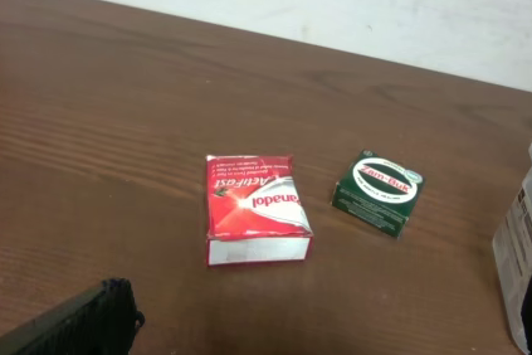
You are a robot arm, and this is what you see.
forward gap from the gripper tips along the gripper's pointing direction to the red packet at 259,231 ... 0.146 meters.
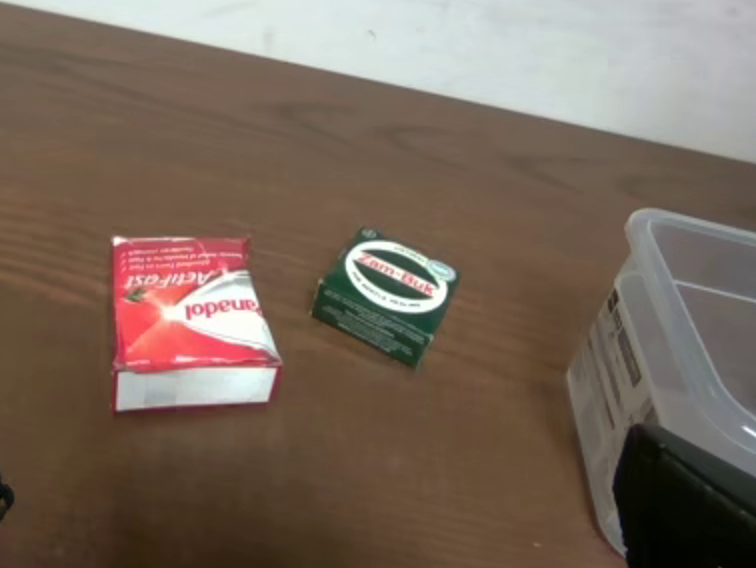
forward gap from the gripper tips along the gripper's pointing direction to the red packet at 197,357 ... 0.146 meters.
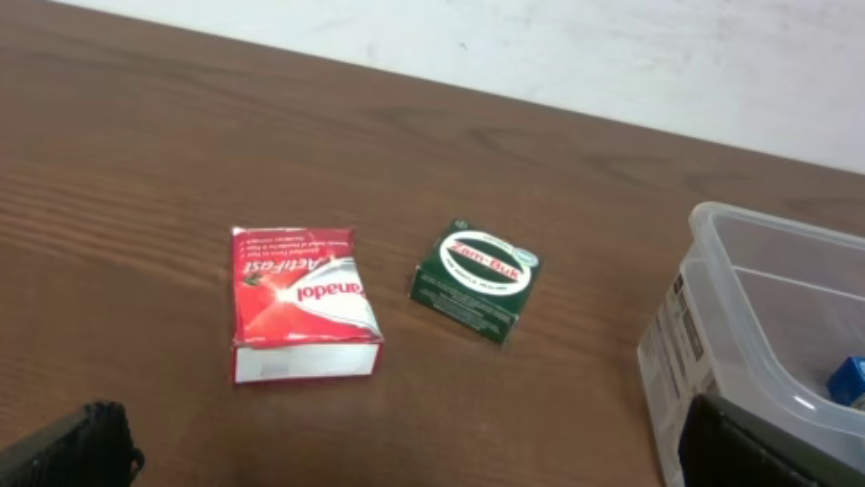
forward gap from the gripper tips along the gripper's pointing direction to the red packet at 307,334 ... 0.146 meters.
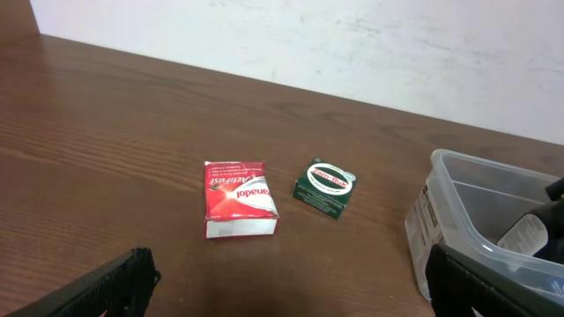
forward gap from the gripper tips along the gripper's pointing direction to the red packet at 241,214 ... 0.146 meters.
